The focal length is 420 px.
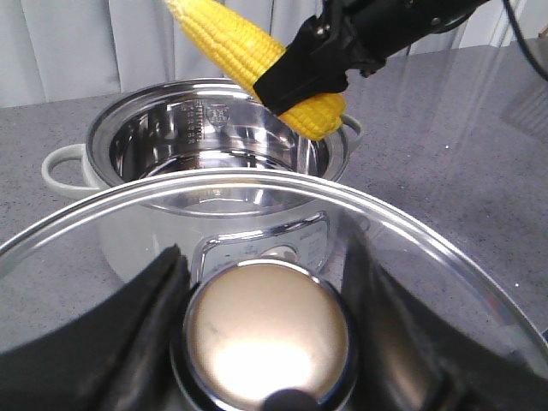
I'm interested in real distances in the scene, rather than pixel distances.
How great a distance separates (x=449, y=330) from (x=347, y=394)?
2.9 cm

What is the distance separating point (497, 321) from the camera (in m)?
0.149

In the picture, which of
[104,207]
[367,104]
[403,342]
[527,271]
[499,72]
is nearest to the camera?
[403,342]

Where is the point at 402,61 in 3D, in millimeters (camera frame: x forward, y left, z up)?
(975, -293, 289)

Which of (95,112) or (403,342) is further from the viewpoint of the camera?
(95,112)

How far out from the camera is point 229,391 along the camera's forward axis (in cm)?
8.9

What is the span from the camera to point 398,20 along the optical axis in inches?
10.78

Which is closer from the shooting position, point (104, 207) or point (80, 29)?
point (104, 207)

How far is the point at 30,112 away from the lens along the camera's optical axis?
2.130 ft

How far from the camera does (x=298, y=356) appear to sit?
0.309ft

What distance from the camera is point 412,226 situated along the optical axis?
7.32 inches

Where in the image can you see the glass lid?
(428, 282)

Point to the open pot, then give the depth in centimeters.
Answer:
(116, 141), 39.0 centimeters

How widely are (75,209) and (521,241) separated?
1.685ft

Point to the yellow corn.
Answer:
(227,38)

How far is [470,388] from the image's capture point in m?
0.065

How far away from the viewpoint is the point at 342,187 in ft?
0.655

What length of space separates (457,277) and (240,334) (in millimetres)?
111

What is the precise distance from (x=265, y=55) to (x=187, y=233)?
15.0 cm

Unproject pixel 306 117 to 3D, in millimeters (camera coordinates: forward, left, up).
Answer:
(337, -25, 55)
